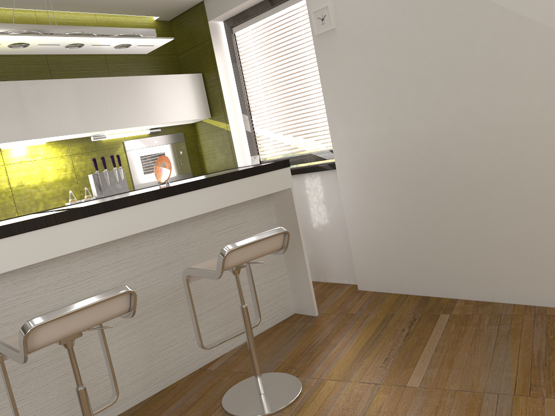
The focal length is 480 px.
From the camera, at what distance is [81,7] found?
13.0 feet

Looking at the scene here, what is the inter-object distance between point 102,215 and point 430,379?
178 cm

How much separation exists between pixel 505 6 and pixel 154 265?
7.98 ft

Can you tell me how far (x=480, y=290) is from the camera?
3.10 metres

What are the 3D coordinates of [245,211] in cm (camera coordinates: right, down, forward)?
(-22, 2, 327)

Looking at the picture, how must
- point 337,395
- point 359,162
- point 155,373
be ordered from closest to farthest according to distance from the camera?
point 337,395 < point 155,373 < point 359,162

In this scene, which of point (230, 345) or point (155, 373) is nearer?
point (155, 373)

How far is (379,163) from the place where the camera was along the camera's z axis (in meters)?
3.41

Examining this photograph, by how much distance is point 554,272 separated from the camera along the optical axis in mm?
2770

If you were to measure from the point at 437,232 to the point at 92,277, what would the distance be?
2168 mm

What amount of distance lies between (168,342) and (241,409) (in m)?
0.68

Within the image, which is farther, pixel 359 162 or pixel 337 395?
pixel 359 162

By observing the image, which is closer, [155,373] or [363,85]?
[155,373]

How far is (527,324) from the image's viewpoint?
105 inches

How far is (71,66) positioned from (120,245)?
7.33 ft

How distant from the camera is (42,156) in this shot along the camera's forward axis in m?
3.90

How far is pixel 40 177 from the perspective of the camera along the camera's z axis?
3882 millimetres

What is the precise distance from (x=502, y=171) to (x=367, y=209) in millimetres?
1005

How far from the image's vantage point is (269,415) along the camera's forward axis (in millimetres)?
2279

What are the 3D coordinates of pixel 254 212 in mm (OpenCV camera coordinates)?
(-160, 28, 3332)

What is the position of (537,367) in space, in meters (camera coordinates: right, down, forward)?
(1.21, 0.74, 2.23)

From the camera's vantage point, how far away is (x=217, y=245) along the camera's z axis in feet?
10.2

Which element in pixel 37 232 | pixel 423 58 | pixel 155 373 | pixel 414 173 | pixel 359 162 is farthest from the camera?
pixel 359 162
